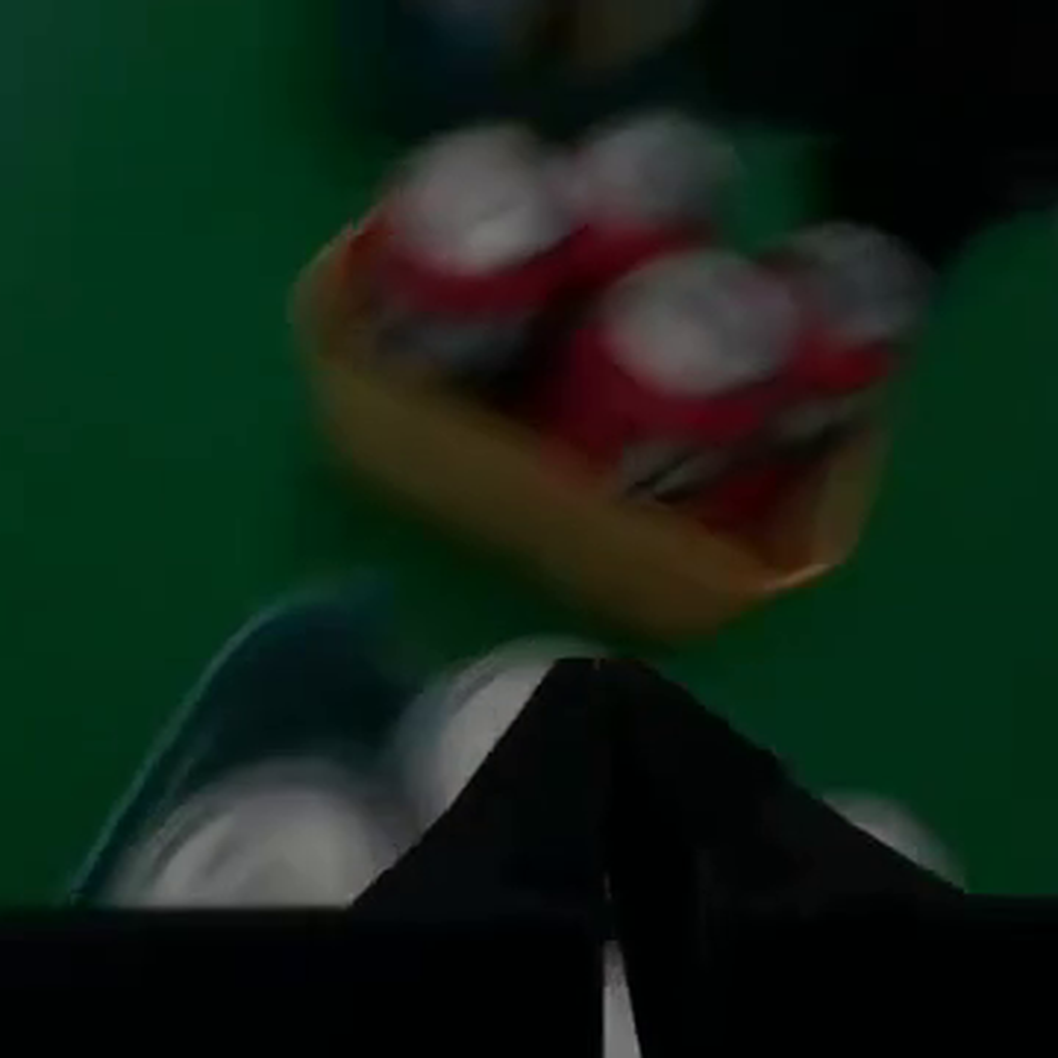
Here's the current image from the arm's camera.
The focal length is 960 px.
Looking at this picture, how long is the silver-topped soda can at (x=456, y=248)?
Probably 9 cm.
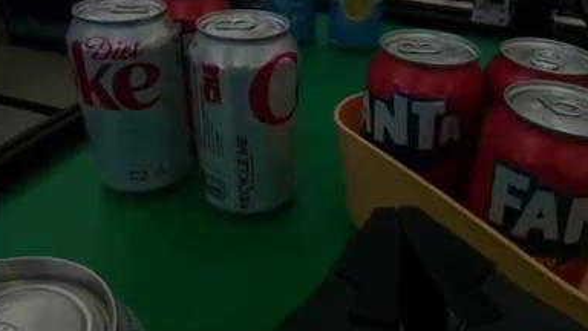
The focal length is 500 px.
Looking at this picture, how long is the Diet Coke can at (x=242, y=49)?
Probably 13 cm.
